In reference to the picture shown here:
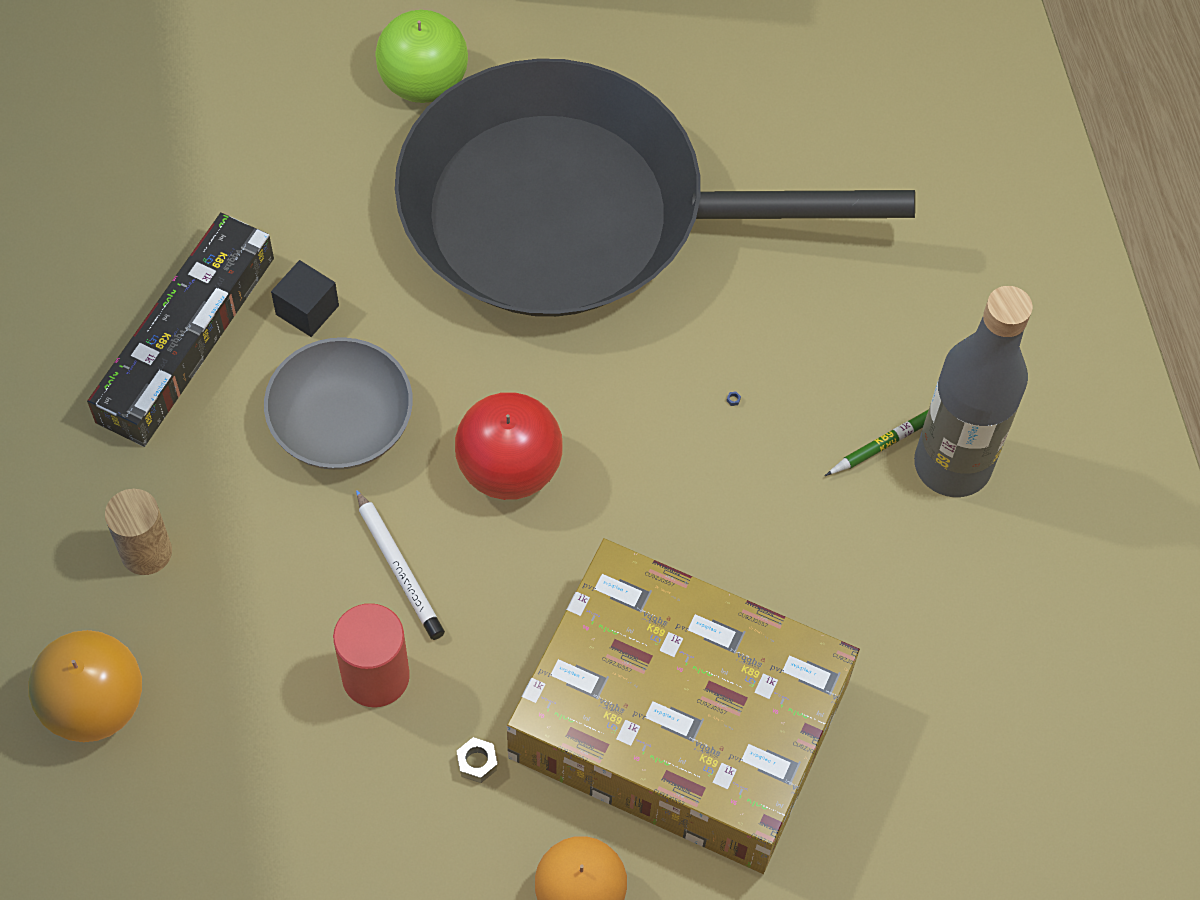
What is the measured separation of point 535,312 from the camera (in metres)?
1.70

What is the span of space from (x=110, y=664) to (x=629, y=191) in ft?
1.87

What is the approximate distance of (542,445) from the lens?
1.63 meters

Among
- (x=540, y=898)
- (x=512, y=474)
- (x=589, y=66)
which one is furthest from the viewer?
(x=589, y=66)

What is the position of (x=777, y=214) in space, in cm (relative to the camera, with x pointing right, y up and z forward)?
(13.8, 18.3, 174.4)

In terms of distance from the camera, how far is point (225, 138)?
1.82 meters

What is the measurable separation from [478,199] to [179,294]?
253 millimetres

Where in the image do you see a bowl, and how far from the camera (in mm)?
[338, 403], 1708 mm

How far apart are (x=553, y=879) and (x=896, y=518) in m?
0.39

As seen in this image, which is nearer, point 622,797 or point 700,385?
point 622,797

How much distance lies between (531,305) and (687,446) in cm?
17.0

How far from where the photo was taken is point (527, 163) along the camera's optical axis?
1813mm

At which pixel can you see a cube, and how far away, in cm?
[305, 298], 171.4 cm

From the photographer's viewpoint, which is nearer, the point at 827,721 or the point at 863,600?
the point at 827,721

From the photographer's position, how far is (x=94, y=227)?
5.842 feet

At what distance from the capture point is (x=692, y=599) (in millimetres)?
1571

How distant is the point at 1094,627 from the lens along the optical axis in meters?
1.64

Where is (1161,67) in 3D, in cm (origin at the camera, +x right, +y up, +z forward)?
(66.7, 45.5, 266.4)

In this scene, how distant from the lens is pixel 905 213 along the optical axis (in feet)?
5.66
